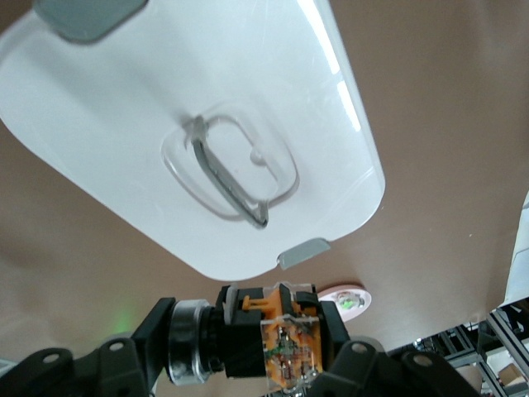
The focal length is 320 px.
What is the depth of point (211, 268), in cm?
37.3
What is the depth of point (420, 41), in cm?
38.2
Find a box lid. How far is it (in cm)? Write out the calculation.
Position in the image: (124, 149)
Edge pixels: (18, 140), (373, 140)
Apparent size = 373 - 18 = 355 px
Physical size ≈ 28.4 cm
Distance from the camera = focal length · physical size / apparent size = 320 · 28.4 / 355 = 25.6 cm
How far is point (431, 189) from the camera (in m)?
0.577
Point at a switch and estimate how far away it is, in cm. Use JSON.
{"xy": [349, 302], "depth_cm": 80.3}
